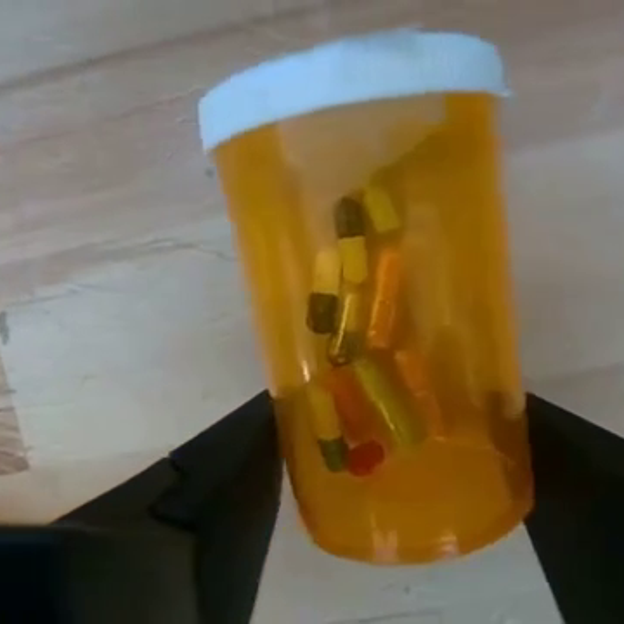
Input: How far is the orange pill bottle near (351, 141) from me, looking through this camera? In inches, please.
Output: About 3.1 in.
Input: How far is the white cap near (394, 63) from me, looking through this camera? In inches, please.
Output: About 3.0 in.
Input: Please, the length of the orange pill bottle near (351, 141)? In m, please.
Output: About 0.077 m.
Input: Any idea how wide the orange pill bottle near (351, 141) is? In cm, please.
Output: About 4.5 cm.
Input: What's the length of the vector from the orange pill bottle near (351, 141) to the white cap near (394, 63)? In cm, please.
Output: About 1.2 cm.
